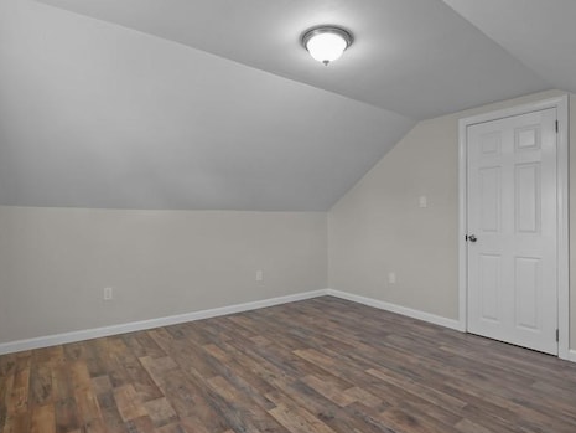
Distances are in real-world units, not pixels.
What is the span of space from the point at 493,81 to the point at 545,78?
1.15 ft

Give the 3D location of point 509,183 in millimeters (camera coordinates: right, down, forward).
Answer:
(2023, -306, 3292)

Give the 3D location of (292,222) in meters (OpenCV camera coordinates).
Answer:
(0.08, 0.08, 5.02)

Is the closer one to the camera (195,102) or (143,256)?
(195,102)

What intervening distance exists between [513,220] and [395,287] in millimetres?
1553

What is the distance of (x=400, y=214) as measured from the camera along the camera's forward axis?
4.31 metres

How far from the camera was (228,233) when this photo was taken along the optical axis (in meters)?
4.47

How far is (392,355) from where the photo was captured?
10.1ft

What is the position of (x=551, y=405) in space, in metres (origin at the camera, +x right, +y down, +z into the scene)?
(1.62, 1.15, 2.25)

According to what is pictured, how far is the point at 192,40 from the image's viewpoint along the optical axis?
2.38 meters

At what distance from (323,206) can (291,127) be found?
1.84 metres

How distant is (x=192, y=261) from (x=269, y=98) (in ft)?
6.68

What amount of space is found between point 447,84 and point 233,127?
6.09 ft

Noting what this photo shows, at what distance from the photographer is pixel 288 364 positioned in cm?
293

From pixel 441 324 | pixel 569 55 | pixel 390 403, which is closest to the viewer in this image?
pixel 569 55

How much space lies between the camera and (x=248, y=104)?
313 centimetres

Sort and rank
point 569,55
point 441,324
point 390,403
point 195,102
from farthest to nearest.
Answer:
point 441,324 > point 195,102 > point 390,403 > point 569,55

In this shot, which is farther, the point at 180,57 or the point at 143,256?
the point at 143,256

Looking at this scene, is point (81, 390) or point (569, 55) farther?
point (81, 390)

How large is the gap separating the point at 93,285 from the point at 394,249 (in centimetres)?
320

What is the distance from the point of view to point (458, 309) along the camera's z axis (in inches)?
146

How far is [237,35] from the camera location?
2277 millimetres

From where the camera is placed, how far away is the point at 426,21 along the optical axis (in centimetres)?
203
